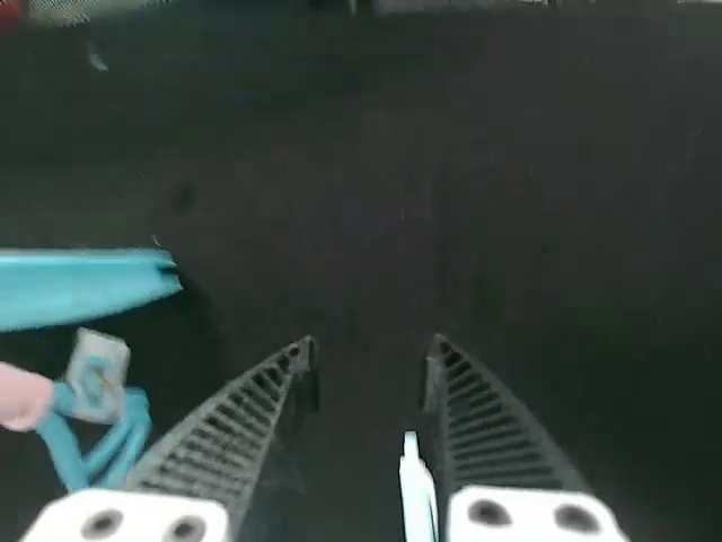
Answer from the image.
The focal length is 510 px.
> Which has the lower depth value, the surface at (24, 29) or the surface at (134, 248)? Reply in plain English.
The surface at (134, 248) is in front.
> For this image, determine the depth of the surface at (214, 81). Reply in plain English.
Estimated at 13.1 inches.
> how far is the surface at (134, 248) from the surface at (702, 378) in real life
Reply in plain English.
Just about 11.4 inches.
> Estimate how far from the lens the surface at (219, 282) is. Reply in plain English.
Roughly 10.6 inches from the viewpoint.
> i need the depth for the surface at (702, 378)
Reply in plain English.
8.8 inches from the camera.
